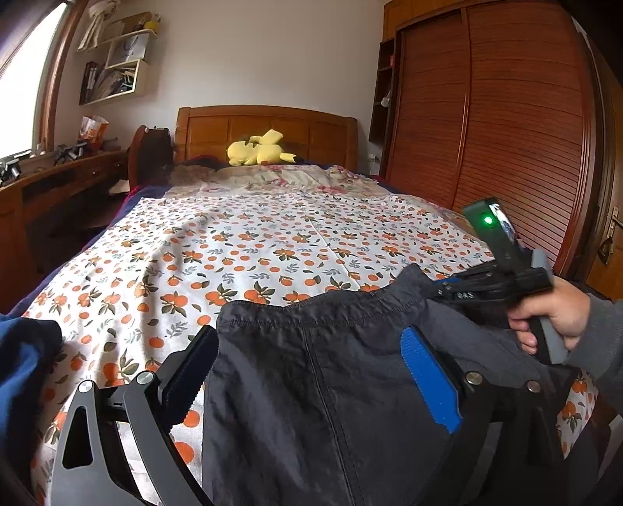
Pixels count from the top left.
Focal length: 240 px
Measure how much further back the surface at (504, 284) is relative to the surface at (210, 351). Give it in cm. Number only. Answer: 7.6
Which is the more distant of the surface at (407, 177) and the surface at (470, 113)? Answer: surface at (407, 177)
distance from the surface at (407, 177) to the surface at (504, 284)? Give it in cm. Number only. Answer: 151.1
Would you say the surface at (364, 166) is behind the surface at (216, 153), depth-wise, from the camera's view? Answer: yes
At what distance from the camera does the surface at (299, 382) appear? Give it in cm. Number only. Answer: 20.2
